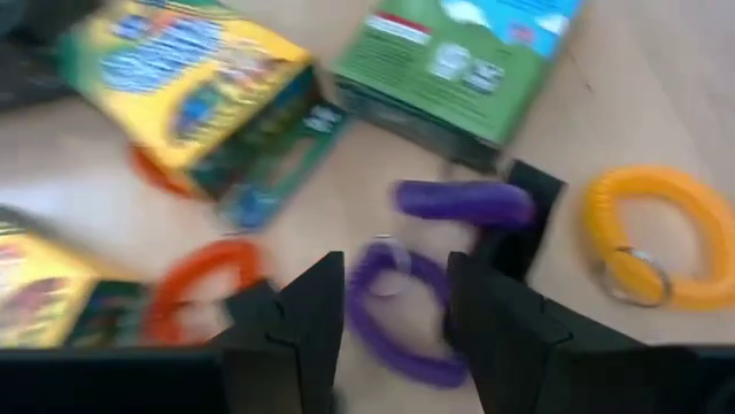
Relative to the gripper's current aim, how far over and up or down is the black clip at x=524, y=248?
A) right 4 cm, then up 0 cm B) left 4 cm, then up 0 cm
Answer: A) right 4 cm, then up 0 cm
How far should I advance the hand so its fingertips are level with the black clip at x=524, y=248? A rough figure will do.
Answer: 1 cm
